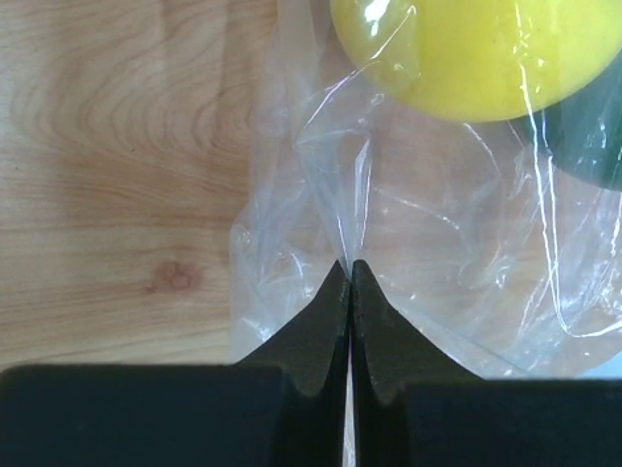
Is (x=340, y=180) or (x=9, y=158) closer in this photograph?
(x=9, y=158)

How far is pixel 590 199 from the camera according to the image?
216 mm

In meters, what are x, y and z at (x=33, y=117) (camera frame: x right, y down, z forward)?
(-0.070, -0.030, 0.135)

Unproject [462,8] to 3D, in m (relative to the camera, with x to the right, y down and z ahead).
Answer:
(0.034, -0.051, 0.111)

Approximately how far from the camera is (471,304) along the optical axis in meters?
0.227

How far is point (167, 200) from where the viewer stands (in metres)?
0.157

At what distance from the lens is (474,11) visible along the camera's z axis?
0.363 feet

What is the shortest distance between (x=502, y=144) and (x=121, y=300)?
0.491 ft

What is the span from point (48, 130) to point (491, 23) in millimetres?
114

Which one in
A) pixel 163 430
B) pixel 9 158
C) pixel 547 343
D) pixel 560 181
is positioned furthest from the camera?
pixel 547 343

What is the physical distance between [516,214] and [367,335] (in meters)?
0.149

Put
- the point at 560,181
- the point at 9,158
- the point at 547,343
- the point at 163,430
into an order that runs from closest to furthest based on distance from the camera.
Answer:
the point at 163,430 → the point at 9,158 → the point at 560,181 → the point at 547,343

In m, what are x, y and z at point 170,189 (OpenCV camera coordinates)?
(-0.041, -0.013, 0.156)

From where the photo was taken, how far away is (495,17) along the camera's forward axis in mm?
110

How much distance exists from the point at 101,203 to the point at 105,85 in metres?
0.033

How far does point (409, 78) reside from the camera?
125mm

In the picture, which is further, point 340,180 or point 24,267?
point 340,180

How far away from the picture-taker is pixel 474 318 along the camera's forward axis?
0.756ft

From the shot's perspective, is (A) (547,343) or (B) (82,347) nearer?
(B) (82,347)

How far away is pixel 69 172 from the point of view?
14.3 centimetres

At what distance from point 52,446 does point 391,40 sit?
112 mm

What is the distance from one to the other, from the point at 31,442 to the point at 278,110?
0.139m

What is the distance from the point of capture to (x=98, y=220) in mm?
150
